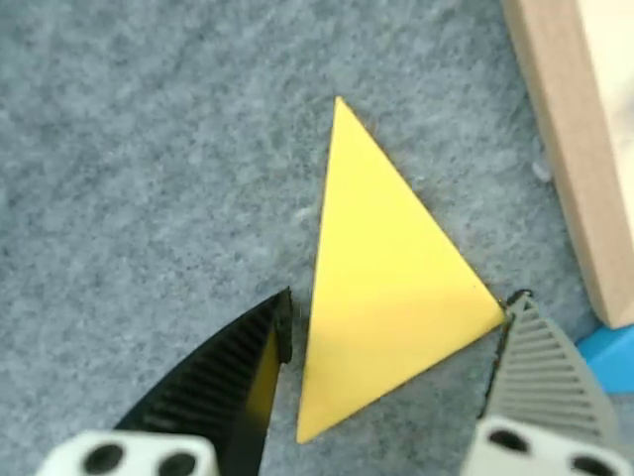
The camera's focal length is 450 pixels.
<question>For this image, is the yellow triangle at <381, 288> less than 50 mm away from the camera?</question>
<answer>nope</answer>
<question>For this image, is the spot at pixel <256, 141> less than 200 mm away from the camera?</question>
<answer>yep</answer>
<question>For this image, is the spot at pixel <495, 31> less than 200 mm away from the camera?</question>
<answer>yep</answer>
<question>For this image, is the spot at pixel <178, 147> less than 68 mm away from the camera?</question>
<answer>nope</answer>
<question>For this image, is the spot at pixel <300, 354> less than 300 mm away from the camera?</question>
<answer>yep</answer>
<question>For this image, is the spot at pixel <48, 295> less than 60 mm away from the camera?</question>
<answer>nope</answer>
